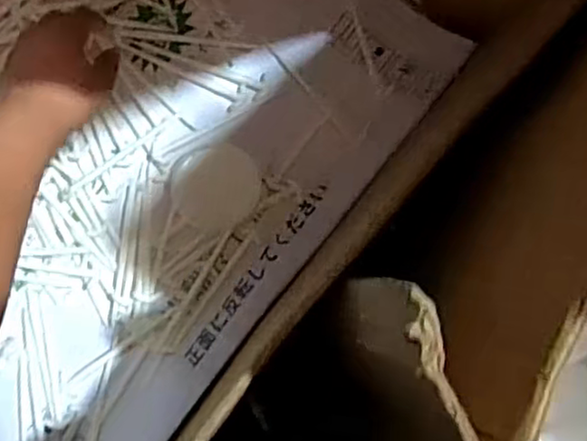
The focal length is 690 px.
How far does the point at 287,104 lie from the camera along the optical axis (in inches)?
25.14

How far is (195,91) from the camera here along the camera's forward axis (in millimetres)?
631

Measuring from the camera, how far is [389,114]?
637mm

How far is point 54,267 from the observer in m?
0.611

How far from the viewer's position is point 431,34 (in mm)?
654

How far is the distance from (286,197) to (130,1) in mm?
232

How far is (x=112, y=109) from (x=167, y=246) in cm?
13.7

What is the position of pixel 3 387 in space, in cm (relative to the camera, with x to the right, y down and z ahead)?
(-26.4, 15.1, 60.9)

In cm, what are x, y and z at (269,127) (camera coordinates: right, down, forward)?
(-2.3, -8.6, 63.7)

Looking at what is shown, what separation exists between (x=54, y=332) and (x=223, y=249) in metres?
0.171

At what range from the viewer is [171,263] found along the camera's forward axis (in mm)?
626

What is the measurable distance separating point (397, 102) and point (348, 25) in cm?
8.7

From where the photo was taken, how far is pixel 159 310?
2.042 ft

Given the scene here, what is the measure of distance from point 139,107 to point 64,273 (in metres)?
0.167

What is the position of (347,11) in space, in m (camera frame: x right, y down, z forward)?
(0.050, -0.197, 0.651)

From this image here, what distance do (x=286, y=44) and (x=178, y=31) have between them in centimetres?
10.2

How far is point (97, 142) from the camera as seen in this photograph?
0.620 meters

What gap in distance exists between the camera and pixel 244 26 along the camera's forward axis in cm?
63.1
